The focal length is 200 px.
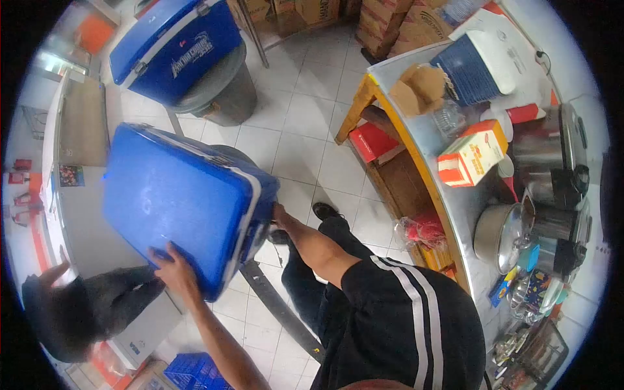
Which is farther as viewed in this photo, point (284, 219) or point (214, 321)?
point (284, 219)

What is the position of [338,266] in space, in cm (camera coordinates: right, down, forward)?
(5.5, 13.3, 37.1)

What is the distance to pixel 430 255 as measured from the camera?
0.990 metres

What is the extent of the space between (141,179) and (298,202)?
0.973 metres

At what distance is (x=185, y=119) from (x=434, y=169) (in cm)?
157.9

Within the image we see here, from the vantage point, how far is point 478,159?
1.263 feet

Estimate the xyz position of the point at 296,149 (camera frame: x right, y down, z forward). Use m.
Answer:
(-0.083, -0.313, 1.267)

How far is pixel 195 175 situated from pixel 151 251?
241 mm

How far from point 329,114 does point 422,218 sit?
2.924 feet

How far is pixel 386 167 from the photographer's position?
1071 millimetres

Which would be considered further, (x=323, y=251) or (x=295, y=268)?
(x=295, y=268)

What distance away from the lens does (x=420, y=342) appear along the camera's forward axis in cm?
12.7

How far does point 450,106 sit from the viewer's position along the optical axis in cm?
43.2

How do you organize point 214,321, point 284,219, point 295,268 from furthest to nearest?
point 295,268 > point 284,219 > point 214,321

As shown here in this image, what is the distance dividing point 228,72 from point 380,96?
0.647m

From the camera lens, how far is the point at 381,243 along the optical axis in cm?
127.6

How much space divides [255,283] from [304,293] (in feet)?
2.801

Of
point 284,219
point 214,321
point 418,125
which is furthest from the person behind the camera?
point 284,219

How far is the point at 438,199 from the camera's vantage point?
1.677ft

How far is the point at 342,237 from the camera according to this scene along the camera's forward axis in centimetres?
68.5

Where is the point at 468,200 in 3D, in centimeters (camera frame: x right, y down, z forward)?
(48.2, 0.8, 46.3)

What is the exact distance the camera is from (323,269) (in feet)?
1.279
